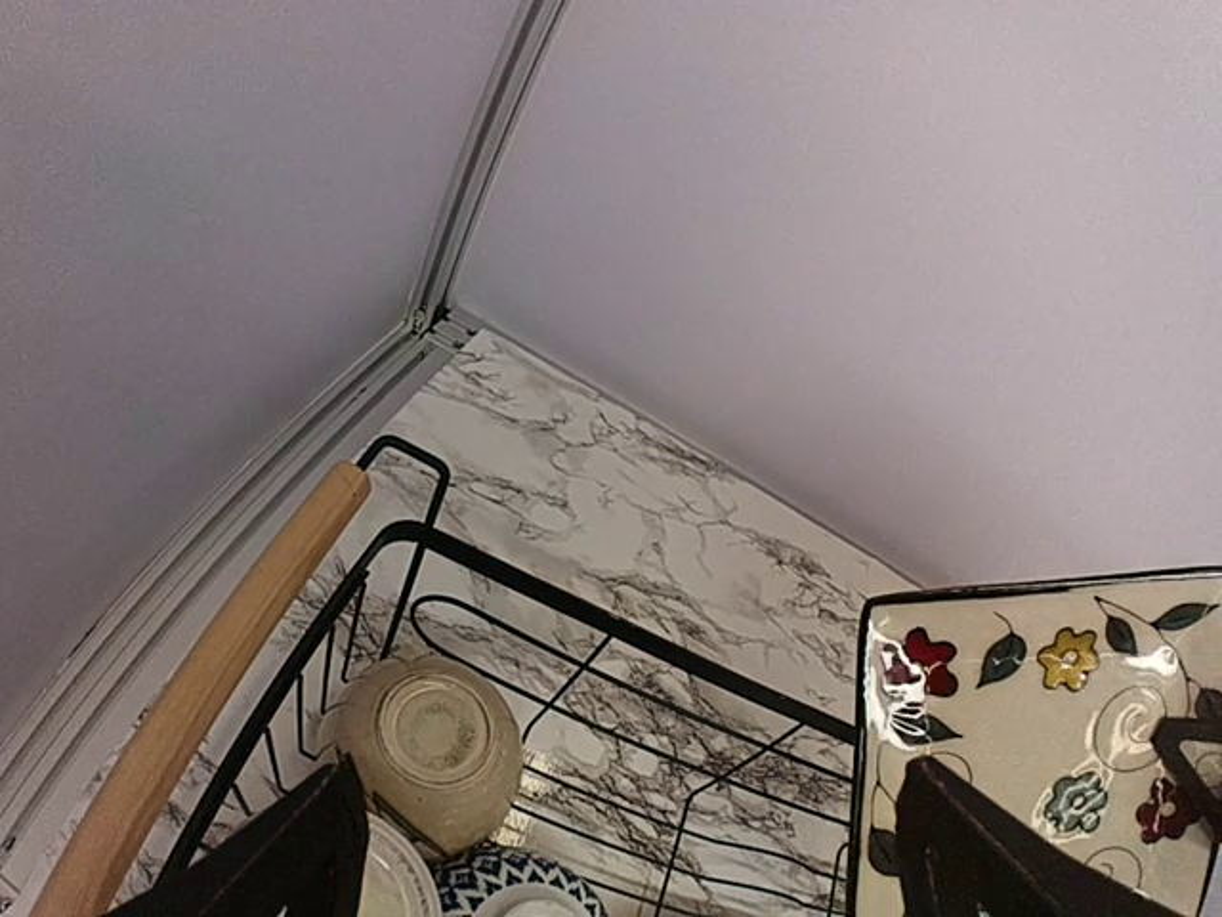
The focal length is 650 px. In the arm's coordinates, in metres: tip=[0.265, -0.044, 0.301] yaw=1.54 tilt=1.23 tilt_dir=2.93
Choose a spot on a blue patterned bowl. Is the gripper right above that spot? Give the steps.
Blue patterned bowl: pixel (493, 879)
Where the gripper would land: (440, 886)
Error right in the picture ≈ 0.041 m
Error up in the picture ≈ 0.015 m
Picture right, in the arm's axes = (cos(yaw), sin(yaw)) = (cos(1.54), sin(1.54)) = (0.031, 1.000)
Picture up, in the arm's axes = (-sin(yaw), cos(yaw)) = (-1.000, 0.031)
Move = error right × picture right + error up × picture up = 0.041 × (0.031, 1.000) + 0.015 × (-1.000, 0.031) = (-0.014, 0.041) m
Goal = tip + move = (0.265, -0.044) + (-0.014, 0.041) = (0.251, -0.003) m
Length of the move = √((-0.014)² + 0.041²) = 0.043 m
Lined up (within 0.02 m)? 0.043 ≥ 0.02, so no
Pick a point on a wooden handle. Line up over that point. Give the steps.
Wooden handle: pixel (134, 803)
Where the gripper would land: (440, 886)
Error right in the picture ≈ -0.101 m
Error up in the picture ≈ -0.005 m (measured in the arm's xy plane; from this camera angle, the point appears above the landing spot)
Picture right, in the arm's axes = (cos(yaw), sin(yaw)) = (cos(1.54), sin(1.54)) = (0.031, 1.000)
Picture up, in the arm's axes = (-sin(yaw), cos(yaw)) = (-1.000, 0.031)
Move = error right × picture right + error up × picture up = -0.101 × (0.031, 1.000) + (-0.005) × (-1.000, 0.031) = (0.002, -0.101) m
Goal = tip + move = (0.265, -0.044) + (0.002, -0.101) = (0.267, -0.145) m
Length of the move = √(0.002² + (-0.101)²) = 0.101 m
Lined up before the move (within 0.02 m)? 0.101 ≥ 0.02, so no
